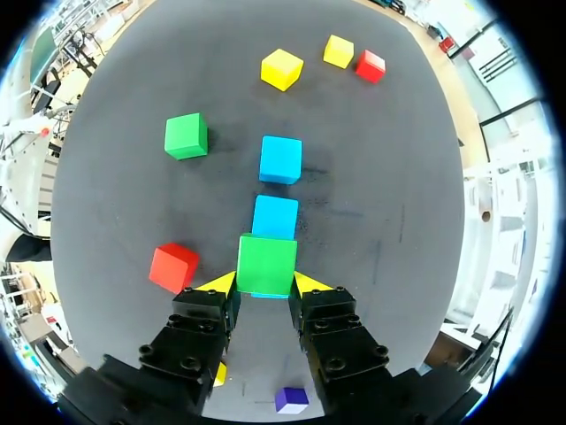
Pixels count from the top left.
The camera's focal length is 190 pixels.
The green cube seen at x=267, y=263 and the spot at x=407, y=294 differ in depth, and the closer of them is the green cube seen at x=267, y=263.
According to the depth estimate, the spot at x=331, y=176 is 159 mm from the camera.
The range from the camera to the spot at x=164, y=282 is 119 mm.
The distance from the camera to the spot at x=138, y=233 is 148 mm.
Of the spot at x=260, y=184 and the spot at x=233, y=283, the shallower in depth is the spot at x=233, y=283.
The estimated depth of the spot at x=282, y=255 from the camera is 92 mm.
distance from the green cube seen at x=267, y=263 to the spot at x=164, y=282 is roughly 90 mm
